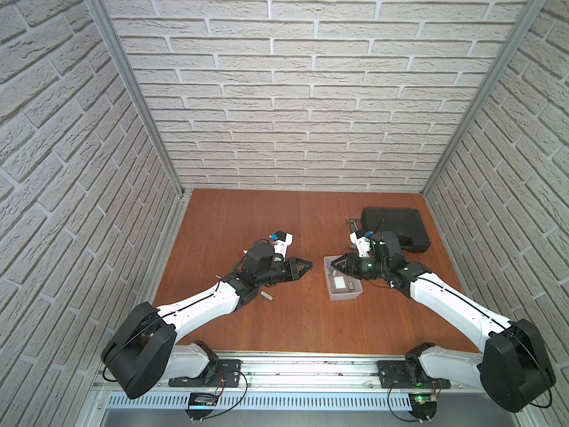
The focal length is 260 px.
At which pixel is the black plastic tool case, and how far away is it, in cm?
(376, 221), 106.7 cm
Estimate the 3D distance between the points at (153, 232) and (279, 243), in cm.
60.4
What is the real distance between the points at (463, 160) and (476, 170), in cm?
9.8
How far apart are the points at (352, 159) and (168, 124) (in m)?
0.77
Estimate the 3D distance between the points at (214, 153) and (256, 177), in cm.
20.9
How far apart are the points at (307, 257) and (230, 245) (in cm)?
31.2
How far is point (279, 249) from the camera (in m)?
0.75
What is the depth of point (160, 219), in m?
1.10
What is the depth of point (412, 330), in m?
0.84
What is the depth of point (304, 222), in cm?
111.7
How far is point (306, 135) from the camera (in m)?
1.04
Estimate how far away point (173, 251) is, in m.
1.02
